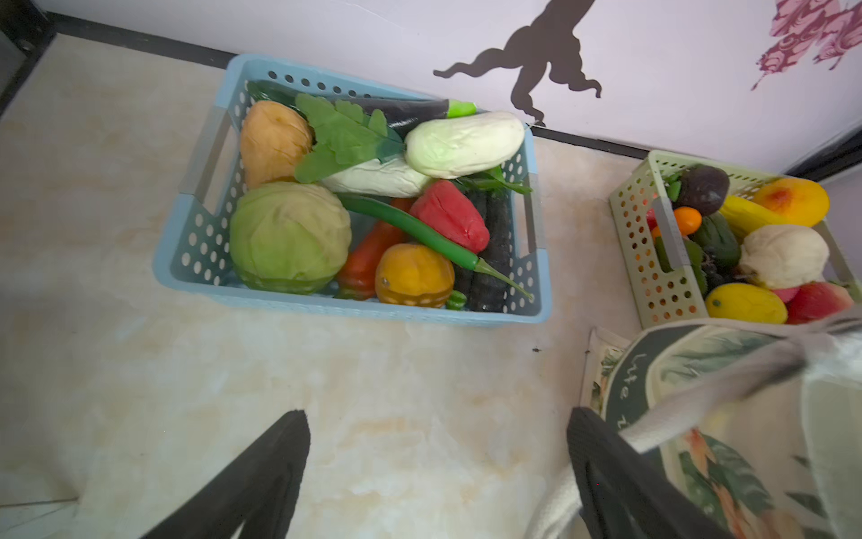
Operator: left or right: which way should the blue basket at column 205, row 234 move to be centred horizontally in the shot?
Robot: Right
Operator: Can you tell me which way the gripper should slide sideways to line up with the cabbage at column 288, row 236?
Robot: Left
